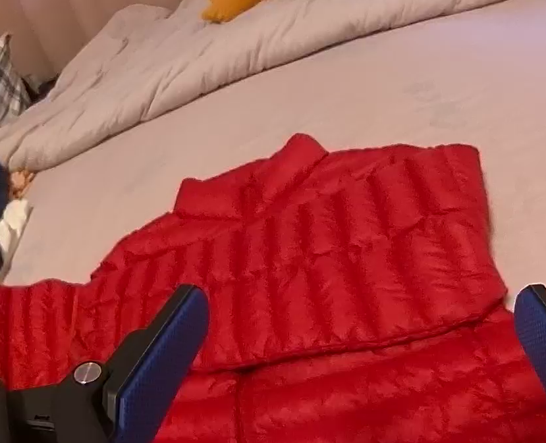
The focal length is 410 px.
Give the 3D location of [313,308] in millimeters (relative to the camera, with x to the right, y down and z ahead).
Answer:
(28, 63, 291)

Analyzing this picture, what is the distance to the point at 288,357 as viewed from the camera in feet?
0.915

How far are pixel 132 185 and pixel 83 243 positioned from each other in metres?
0.128

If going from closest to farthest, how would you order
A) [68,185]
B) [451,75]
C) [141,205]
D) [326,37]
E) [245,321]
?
[245,321] → [451,75] → [141,205] → [326,37] → [68,185]

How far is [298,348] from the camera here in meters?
0.276

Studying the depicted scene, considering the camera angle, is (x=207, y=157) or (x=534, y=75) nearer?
(x=534, y=75)

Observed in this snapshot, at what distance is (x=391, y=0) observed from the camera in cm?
65.3

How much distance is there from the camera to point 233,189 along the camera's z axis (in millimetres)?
460

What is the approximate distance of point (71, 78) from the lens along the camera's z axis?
3.873ft

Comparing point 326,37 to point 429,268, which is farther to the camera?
point 326,37

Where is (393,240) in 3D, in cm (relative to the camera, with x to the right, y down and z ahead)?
(9.0, 1.5, 29.7)

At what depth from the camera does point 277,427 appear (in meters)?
0.252

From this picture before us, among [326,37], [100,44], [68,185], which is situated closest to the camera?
[326,37]

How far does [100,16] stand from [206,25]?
0.684 meters

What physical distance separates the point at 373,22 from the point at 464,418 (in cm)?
67.6

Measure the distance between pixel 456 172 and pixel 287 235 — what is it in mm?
153

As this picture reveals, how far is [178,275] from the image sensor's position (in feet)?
1.259

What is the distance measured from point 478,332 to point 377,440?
9.7cm

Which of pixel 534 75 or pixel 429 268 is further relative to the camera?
pixel 534 75

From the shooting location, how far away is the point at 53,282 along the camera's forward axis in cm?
40.1

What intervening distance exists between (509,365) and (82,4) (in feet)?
5.602

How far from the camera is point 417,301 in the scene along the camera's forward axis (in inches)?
10.16

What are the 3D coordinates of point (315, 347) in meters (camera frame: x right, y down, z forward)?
(0.027, 0.087, 0.270)
